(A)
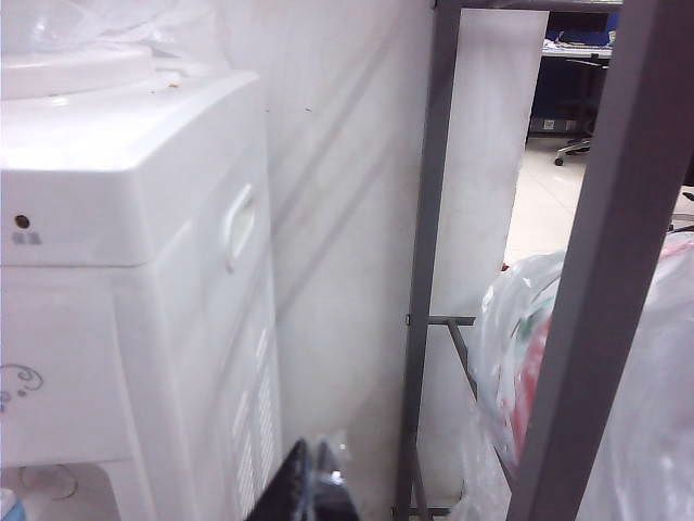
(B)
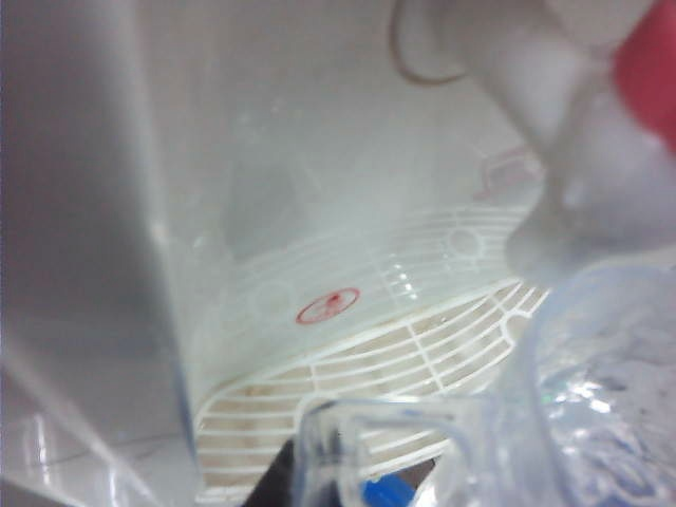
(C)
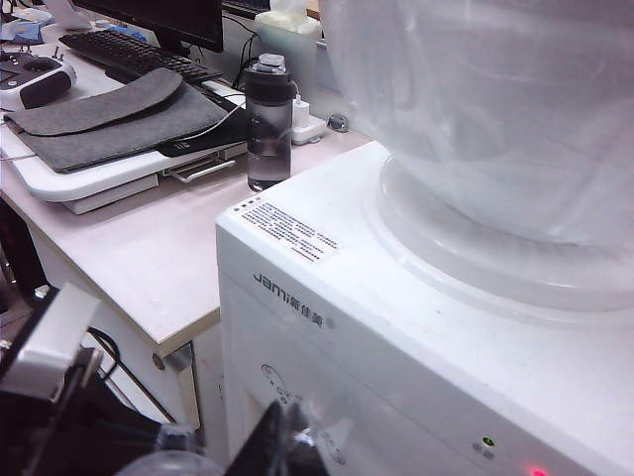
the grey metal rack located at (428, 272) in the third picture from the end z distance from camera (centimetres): 50.3
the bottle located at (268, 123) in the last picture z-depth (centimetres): 66.3
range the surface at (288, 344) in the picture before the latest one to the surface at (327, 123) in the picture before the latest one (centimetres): 12.8
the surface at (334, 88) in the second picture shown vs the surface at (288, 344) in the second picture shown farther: surface at (288, 344) in the second picture shown
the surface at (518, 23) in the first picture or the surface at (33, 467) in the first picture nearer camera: surface at (33, 467) in the first picture
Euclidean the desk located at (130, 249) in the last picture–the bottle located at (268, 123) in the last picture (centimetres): 26.1
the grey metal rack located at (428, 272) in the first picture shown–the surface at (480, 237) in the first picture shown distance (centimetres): 6.5
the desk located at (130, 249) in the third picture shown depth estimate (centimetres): 58.8
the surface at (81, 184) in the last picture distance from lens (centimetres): 59.7
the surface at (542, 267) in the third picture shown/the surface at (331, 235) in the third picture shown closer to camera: surface at (542, 267) in the third picture shown
